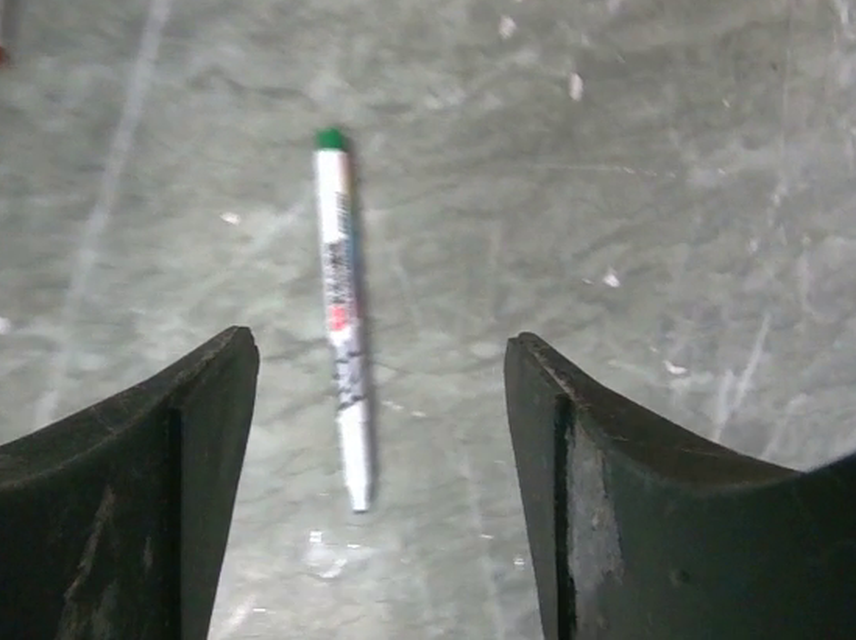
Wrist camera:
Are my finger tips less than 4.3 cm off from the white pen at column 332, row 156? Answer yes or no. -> No.
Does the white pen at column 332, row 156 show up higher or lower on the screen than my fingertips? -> Higher.
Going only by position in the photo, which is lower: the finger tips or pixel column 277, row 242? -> The finger tips.
